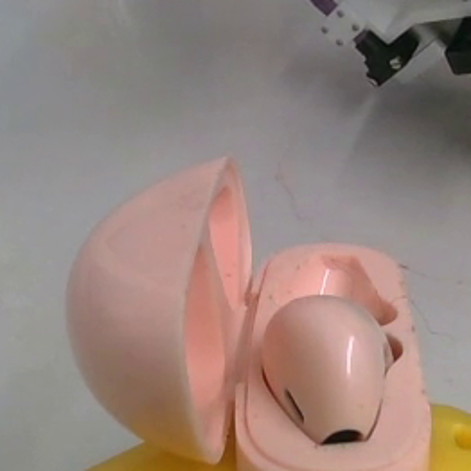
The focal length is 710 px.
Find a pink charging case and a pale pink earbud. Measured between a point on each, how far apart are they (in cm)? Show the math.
Pink charging case: pixel (169, 315), depth ~ 6.6 cm
Pale pink earbud: pixel (326, 356), depth ~ 7.0 cm
Offset across the image ~ 1.5 cm
Depth offset = 7.0 - 6.6 = 0.4 cm
Straight-line distance = sqrt(offset across the image**2 + depth offset**2) = sqrt(1.5**2 + 0.4**2) = 1.6 cm
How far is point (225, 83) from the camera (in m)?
0.38
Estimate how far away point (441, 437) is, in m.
0.08
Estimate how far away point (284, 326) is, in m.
0.07
